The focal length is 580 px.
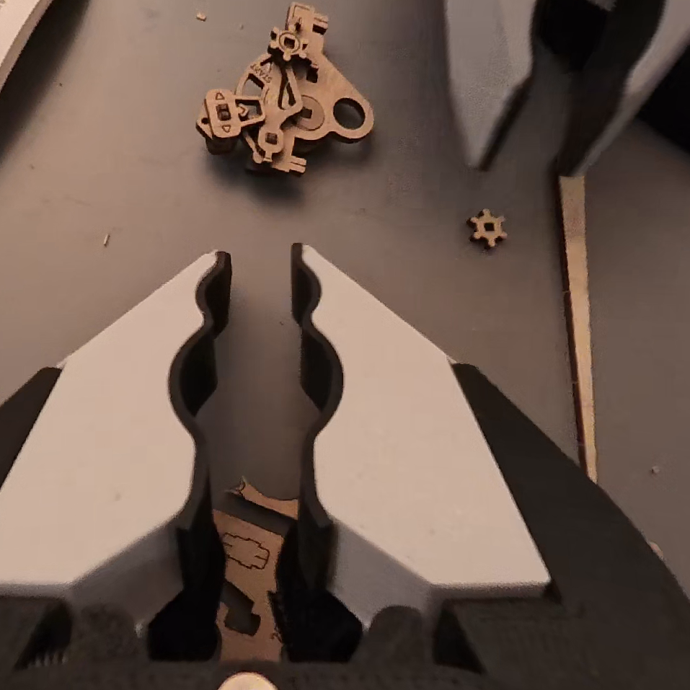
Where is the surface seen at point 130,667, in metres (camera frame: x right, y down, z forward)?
(-0.020, 0.029, 0.053)

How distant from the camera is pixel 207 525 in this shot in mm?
83

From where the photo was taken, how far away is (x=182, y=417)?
0.09m

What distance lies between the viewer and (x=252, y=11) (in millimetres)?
176

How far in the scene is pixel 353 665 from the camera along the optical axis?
5.6 centimetres

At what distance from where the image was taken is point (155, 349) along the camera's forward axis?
0.10 meters

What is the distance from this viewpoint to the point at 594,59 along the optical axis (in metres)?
0.15

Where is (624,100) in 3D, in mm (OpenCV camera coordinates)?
(63, -58, 143)

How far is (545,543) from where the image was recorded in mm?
74

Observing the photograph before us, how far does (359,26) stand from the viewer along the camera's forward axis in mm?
185

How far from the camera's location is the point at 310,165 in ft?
0.57
